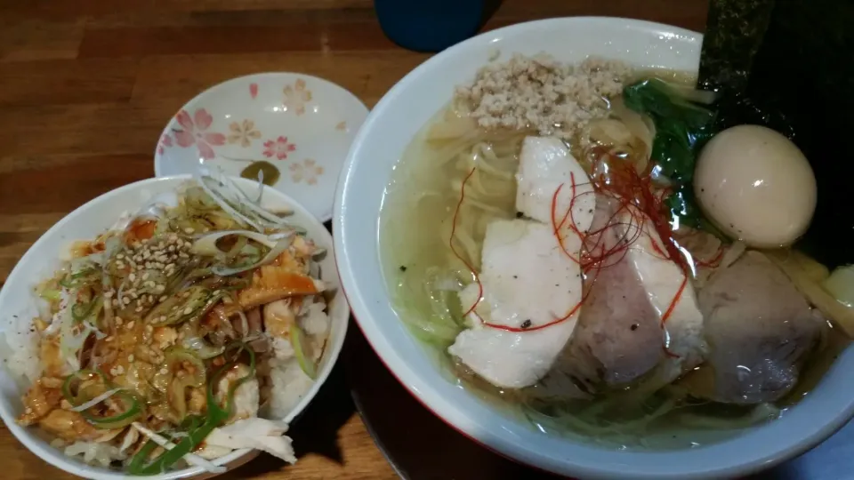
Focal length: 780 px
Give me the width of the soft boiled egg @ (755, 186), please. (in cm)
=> 4.0 cm or so.
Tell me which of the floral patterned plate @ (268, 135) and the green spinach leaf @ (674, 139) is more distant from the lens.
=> the floral patterned plate
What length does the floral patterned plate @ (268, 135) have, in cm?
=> I'd say 9.5 cm.
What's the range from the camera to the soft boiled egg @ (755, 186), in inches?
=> 10.8 in, roughly.
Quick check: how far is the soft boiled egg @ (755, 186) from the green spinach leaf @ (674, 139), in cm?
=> Roughly 4.3 cm in a straight line.
